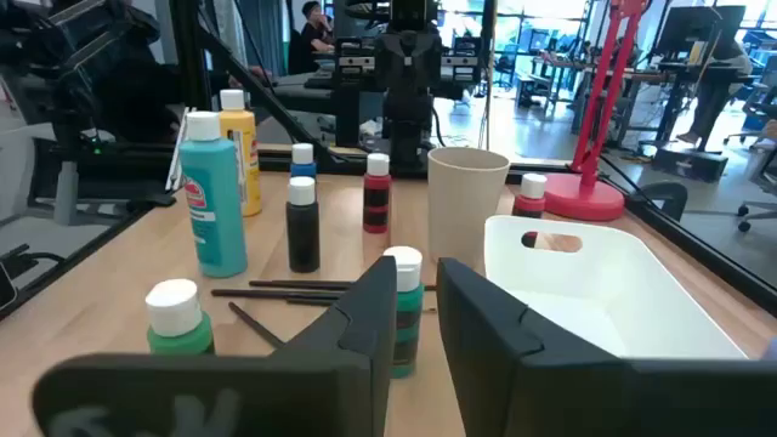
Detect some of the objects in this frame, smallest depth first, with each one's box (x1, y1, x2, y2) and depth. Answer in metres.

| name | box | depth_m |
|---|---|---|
| teal paint bottle | [384, 246, 424, 379] | 0.269 |
| teal paint bottle | [180, 112, 248, 278] | 0.348 |
| black stick | [228, 302, 285, 348] | 0.355 |
| white plastic bin | [484, 216, 747, 359] | 0.383 |
| black paint bottle | [287, 176, 319, 273] | 0.393 |
| black stick | [249, 280, 353, 291] | 0.397 |
| beige cup | [429, 147, 510, 268] | 0.408 |
| red paint bottle | [512, 174, 546, 248] | 0.444 |
| yellow paint bottle | [220, 90, 261, 216] | 0.485 |
| blue paint bottle | [290, 143, 317, 178] | 0.511 |
| red stand | [545, 0, 645, 221] | 0.603 |
| black computer monitor | [653, 6, 745, 57] | 3.643 |
| black office chair | [494, 44, 518, 91] | 5.147 |

